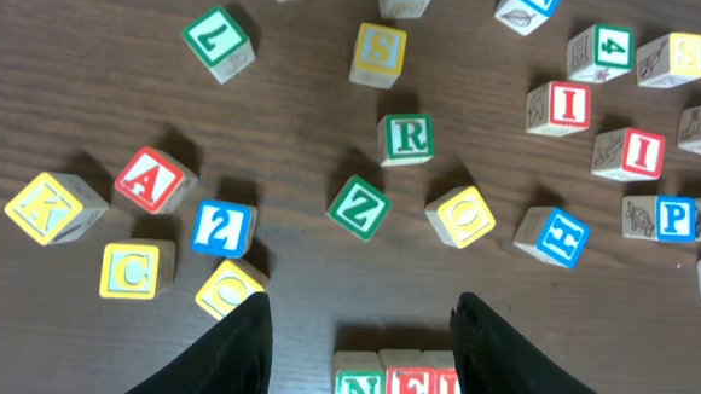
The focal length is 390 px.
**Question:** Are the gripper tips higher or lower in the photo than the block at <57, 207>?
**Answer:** lower

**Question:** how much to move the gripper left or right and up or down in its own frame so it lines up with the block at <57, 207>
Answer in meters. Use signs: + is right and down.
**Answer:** [-0.168, 0.038]

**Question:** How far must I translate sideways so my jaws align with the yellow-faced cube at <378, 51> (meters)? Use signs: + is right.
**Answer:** 0.013

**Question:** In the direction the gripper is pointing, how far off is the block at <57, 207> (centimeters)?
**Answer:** 11.6

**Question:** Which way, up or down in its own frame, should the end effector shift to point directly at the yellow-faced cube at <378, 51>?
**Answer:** up

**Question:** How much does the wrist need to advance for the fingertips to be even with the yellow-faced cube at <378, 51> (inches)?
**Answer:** 7.3

